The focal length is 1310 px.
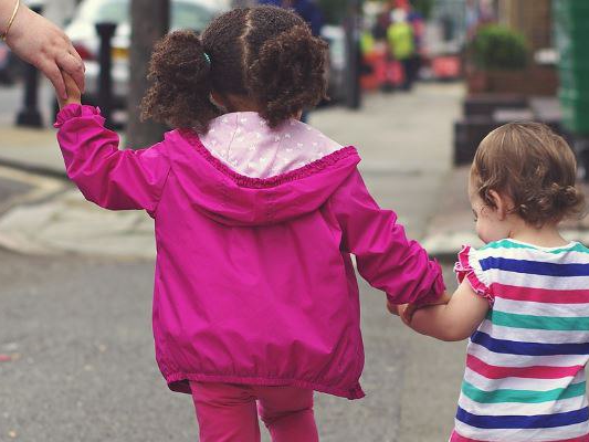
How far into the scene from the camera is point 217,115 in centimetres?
306

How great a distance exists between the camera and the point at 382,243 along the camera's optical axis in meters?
2.88

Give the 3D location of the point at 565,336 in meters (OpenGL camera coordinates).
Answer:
(0.59, -0.25, -2.84)

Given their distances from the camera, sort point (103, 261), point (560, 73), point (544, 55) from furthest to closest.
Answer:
point (544, 55), point (560, 73), point (103, 261)

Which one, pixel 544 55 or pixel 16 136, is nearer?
pixel 16 136

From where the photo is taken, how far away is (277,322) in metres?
2.85

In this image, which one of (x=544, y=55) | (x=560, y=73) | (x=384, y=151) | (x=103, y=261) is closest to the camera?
(x=103, y=261)

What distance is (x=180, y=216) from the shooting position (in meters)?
2.94

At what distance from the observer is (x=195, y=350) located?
2.88m

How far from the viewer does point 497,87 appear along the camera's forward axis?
18520 mm

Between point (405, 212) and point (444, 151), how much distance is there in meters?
5.17

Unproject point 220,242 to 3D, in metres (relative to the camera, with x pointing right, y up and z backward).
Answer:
(-0.16, -0.05, -2.91)

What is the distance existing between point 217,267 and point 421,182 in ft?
27.7

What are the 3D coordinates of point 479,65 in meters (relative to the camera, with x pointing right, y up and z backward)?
(2.77, 2.33, -19.55)

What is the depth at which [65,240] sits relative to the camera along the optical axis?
27.4 feet

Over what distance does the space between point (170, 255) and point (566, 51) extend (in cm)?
811

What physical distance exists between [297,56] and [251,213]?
37 centimetres

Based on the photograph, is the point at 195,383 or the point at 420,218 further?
the point at 420,218

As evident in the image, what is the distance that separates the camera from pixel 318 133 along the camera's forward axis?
10.0ft

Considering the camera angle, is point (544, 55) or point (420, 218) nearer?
point (420, 218)

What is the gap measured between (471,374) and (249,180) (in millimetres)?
651

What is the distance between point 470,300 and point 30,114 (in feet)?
43.3

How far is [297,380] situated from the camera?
2.89m
